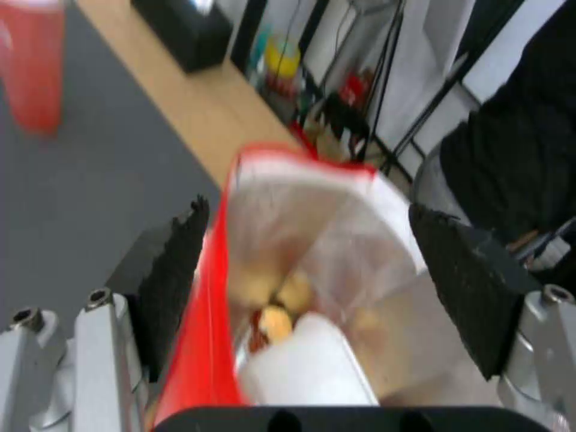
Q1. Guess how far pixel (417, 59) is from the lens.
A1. 94.1 in

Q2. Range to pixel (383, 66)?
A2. 90.1 in

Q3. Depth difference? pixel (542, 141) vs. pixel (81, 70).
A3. 5.0 in

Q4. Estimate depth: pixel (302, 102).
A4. 44.9 in

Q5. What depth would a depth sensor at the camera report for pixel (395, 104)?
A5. 102.4 in

